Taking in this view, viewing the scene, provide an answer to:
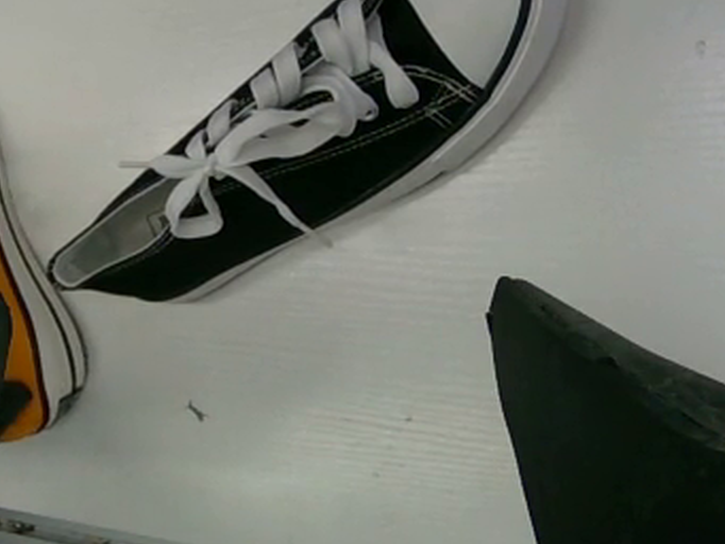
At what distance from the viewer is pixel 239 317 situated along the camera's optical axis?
0.427 m

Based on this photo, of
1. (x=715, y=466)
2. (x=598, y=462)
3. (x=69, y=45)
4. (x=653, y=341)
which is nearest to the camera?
(x=715, y=466)

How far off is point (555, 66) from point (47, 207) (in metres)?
0.288

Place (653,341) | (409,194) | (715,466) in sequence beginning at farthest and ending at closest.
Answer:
(409,194)
(653,341)
(715,466)

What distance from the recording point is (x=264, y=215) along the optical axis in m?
0.362

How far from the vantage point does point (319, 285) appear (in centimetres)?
41.0

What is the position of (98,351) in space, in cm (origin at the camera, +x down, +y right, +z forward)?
(4.4, -14.7, 46.1)

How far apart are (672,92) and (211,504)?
296 millimetres

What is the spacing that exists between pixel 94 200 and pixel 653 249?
28.7 cm

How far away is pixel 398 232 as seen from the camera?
15.49 inches

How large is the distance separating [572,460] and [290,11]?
1.096 feet

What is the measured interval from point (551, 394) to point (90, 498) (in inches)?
16.02

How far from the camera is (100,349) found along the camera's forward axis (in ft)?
1.511

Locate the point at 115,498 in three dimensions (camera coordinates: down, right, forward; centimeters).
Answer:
(12.5, -13.6, 46.4)

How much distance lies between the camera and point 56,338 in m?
0.452

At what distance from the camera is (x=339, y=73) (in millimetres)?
338

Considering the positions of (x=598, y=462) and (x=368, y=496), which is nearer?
(x=598, y=462)

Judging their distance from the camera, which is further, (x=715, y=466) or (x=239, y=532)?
(x=239, y=532)

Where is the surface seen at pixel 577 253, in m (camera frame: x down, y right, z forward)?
(-0.008, 0.090, 0.366)

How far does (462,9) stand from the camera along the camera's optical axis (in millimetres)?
335

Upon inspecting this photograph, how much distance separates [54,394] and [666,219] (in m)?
0.316

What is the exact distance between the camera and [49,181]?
466mm

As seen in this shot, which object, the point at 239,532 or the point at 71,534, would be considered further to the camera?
the point at 71,534
